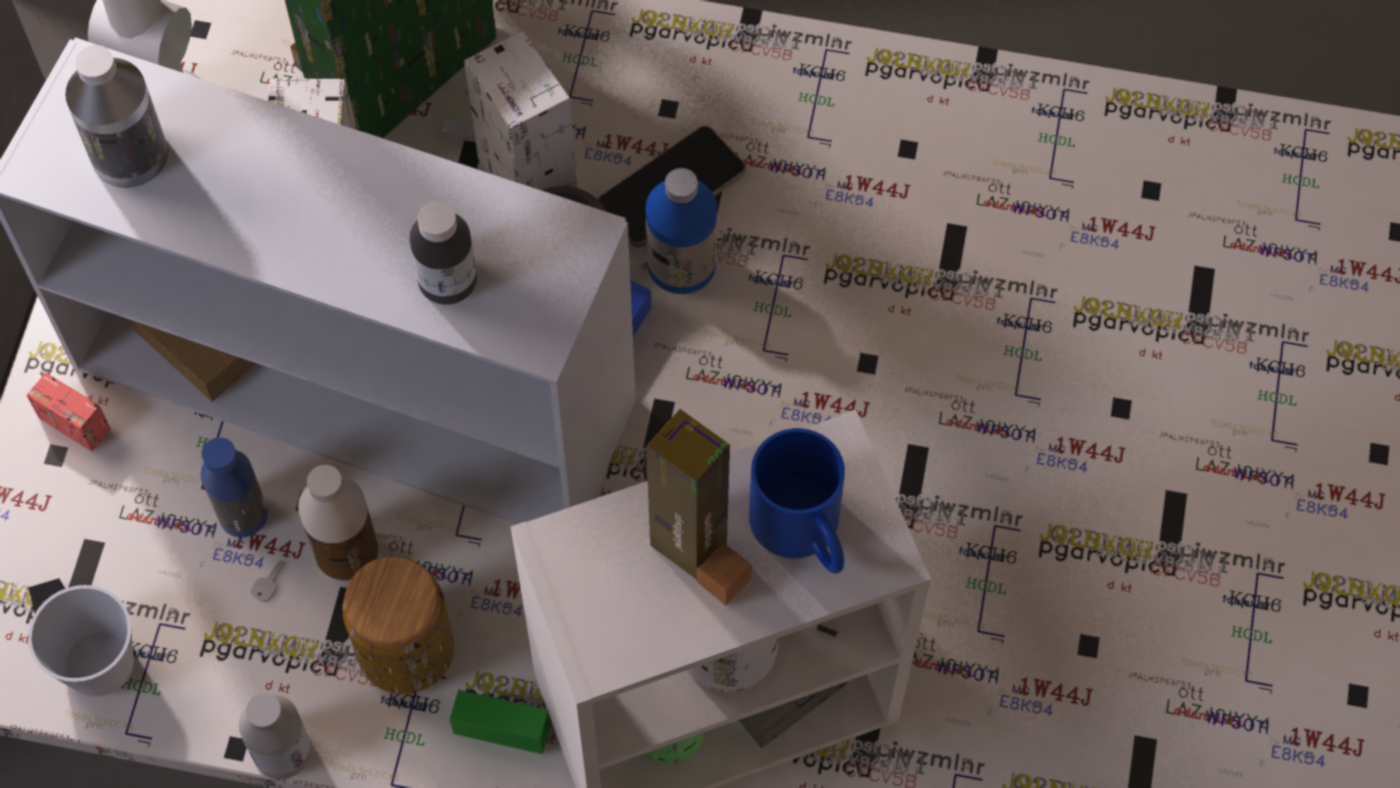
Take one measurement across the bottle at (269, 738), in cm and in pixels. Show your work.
Actual size ≈ 5.2 cm
Endpoints: (248, 749), (302, 722)
Size in pixels = √((302 − 248)² + (749 − 722)²) = 60 px
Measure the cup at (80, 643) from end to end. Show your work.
Actual size ≈ 9.8 cm
Endpoints: (80, 586), (80, 693)
Size in pixels = 693 − 586 = 107 px
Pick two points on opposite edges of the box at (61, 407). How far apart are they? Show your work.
Actual size ≈ 7.9 cm
Endpoints: (32, 389), (105, 434)
Size in pixels = √((105 − 32)² + (434 − 389)²) = 86 px
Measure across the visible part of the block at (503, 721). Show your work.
Actual size ≈ 8.7 cm
Endpoints: (452, 710), (548, 732)
Size in pixels = √((548 − 452)² + (732 − 710)²) = 98 px
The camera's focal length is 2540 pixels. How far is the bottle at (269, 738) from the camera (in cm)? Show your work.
Depth = focal length × actual size / size in pixels = 2540 × 5.2 / 60 = 220.1 cm
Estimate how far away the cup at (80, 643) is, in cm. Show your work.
Depth = focal length × actual size / size in pixels = 2540 × 9.8 / 107 = 232.6 cm
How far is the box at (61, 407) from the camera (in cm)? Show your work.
Depth = focal length × actual size / size in pixels = 2540 × 7.9 / 86 = 233.3 cm
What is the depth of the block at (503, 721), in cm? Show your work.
Depth = focal length × actual size / size in pixels = 2540 × 8.7 / 98 = 225.5 cm
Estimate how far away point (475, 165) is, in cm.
254.9
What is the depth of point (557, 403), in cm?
209.7
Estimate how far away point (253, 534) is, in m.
2.37
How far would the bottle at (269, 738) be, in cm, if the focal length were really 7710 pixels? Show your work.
Depth = focal length × actual size / size in pixels = 7710 × 5.2 / 60 = 668.2 cm
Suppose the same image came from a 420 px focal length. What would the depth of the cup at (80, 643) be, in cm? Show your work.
Depth = focal length × actual size / size in pixels = 420 × 9.8 / 107 = 38.5 cm
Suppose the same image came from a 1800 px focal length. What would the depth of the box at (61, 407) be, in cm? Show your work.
Depth = focal length × actual size / size in pixels = 1800 × 7.9 / 86 = 165.3 cm
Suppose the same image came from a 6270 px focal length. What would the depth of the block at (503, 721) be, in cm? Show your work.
Depth = focal length × actual size / size in pixels = 6270 × 8.7 / 98 = 556.6 cm
